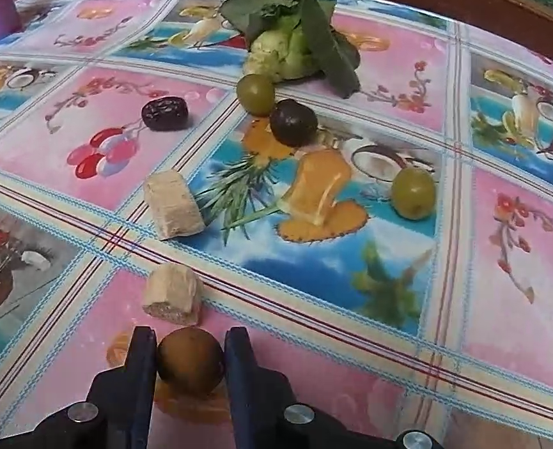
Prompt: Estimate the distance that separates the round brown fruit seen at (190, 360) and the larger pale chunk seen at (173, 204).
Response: 6.6 centimetres

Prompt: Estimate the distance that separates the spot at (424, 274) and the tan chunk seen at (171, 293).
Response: 11.0 centimetres

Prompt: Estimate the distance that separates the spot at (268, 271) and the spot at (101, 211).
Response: 8.5 centimetres

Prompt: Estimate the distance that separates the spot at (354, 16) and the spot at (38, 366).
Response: 35.9 centimetres

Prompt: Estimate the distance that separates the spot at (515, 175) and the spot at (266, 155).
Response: 16.6 centimetres

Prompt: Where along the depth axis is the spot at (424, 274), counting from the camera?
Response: 16.8 centimetres

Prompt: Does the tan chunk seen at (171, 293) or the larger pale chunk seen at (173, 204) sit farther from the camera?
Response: The larger pale chunk

